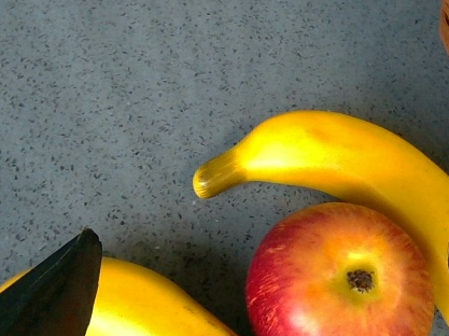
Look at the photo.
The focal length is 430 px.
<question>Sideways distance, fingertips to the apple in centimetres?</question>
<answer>2.9 right</answer>
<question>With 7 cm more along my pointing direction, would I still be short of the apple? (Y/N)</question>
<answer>N.</answer>
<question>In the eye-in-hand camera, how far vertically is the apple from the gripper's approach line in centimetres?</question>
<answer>4.7 down</answer>
